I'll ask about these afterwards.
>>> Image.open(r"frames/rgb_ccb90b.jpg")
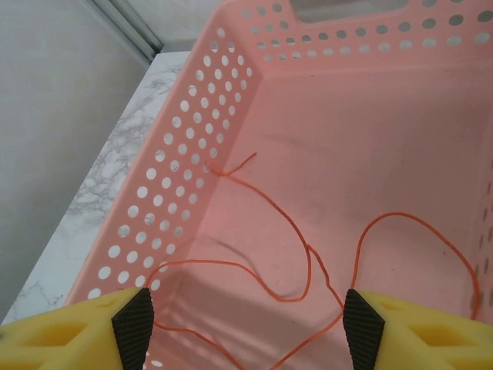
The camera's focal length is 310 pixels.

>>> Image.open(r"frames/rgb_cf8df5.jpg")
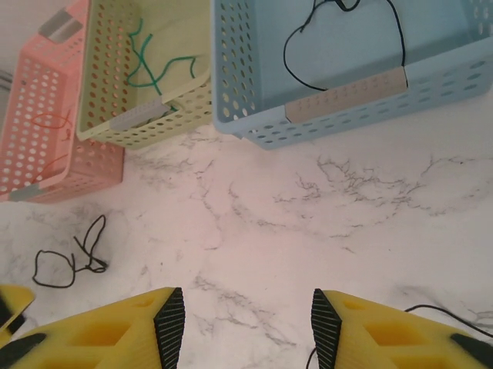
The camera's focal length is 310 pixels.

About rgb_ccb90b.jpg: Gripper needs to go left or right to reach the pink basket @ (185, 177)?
left
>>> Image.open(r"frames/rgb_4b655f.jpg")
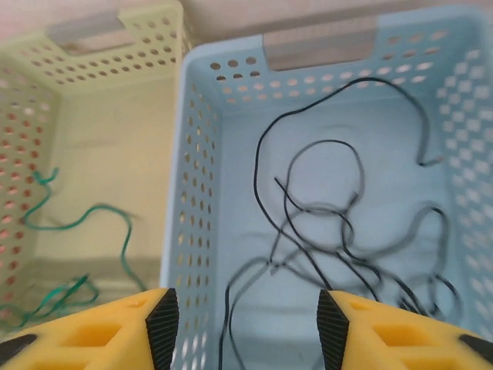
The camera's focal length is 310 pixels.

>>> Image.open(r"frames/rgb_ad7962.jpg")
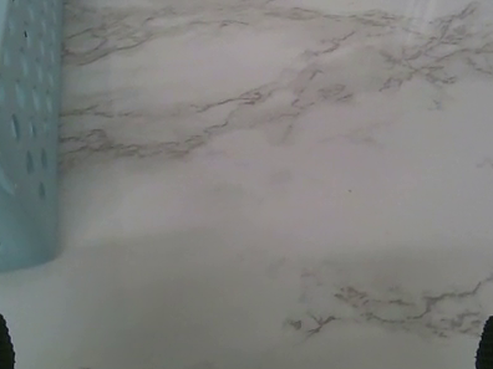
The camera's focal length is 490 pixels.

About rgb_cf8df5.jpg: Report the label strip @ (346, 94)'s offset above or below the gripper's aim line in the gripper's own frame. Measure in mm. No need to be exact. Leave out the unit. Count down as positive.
-40
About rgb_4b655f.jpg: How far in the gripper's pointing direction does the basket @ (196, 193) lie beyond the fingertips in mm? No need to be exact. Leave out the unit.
147
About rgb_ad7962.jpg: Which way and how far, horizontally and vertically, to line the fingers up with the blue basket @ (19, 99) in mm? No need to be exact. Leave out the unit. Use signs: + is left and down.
(+65, -25)
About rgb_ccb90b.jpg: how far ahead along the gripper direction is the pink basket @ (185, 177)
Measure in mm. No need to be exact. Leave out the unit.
156
